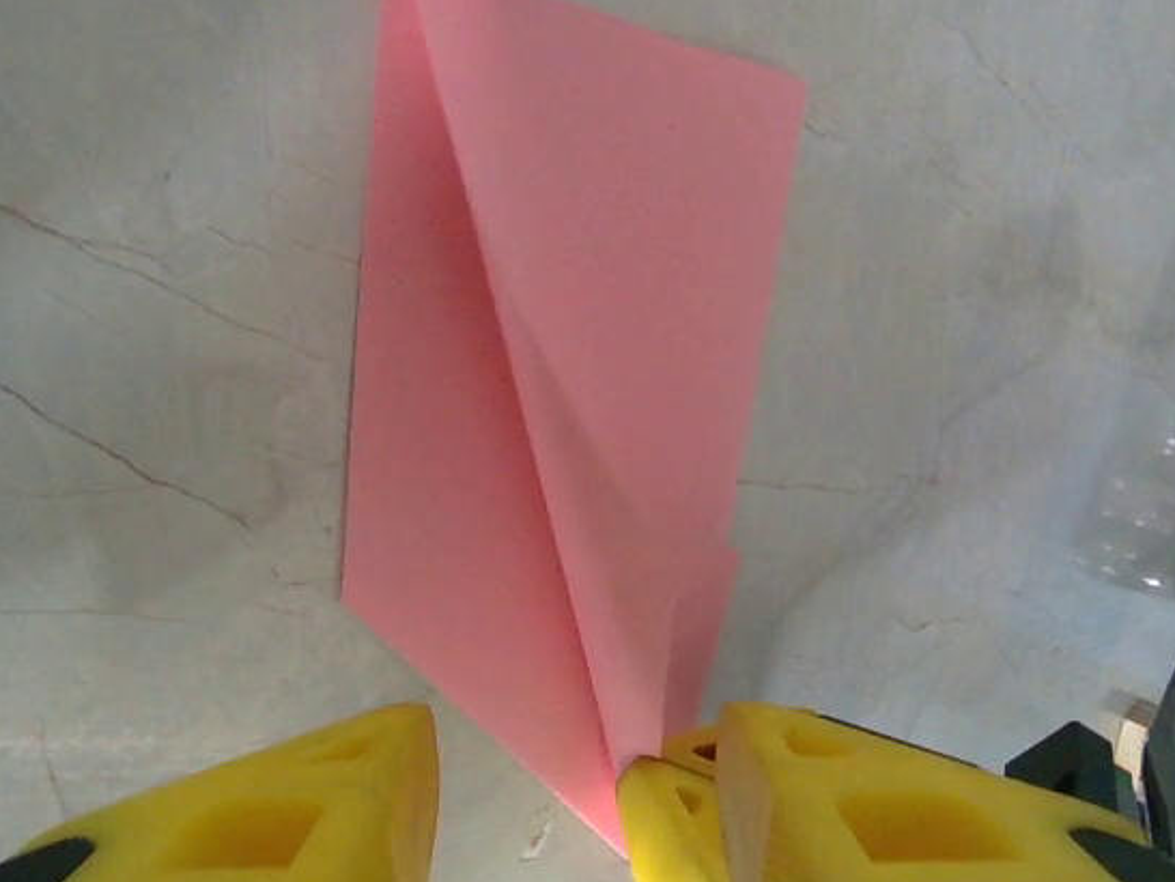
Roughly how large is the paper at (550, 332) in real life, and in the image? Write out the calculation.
True size ≈ 13.5 cm
Opposite edges: (490, 733), (598, 14)
Apparent size = √((598 − 490)² + (733 − 14)²) = 727 px
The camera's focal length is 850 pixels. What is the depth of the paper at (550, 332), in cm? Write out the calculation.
Distance from the camera = focal length × true size ÷ apparent size = 850 × 13.5 ÷ 727 = 15.8 cm
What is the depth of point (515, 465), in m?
0.156
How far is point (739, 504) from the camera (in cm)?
20.2
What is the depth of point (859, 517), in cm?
23.9
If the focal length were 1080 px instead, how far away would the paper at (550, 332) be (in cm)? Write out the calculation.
Distance from the camera = focal length × true size ÷ apparent size = 1080 × 13.5 ÷ 727 = 20.1 cm
